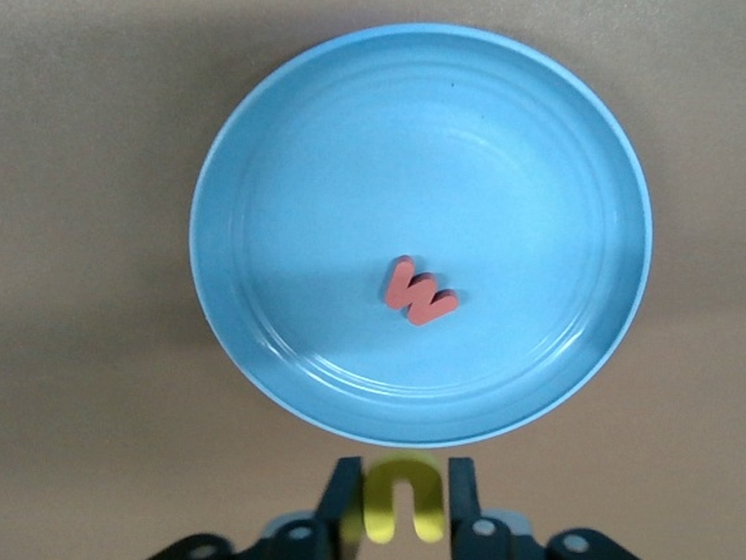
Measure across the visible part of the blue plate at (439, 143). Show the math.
True size: about 19.3 cm
Edge pixels: (192, 235), (650, 235)
Apparent size = 650 - 192 = 458 px
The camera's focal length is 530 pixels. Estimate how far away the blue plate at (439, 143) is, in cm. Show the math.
Distance from the camera = focal length * true size / apparent size = 530 * 19.3 / 458 = 22.3 cm
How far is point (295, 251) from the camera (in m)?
0.241
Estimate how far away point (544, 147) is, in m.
0.224
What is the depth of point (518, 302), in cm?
25.9
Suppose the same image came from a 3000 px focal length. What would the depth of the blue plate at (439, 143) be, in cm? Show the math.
Distance from the camera = focal length * true size / apparent size = 3000 * 19.3 / 458 = 126.4 cm
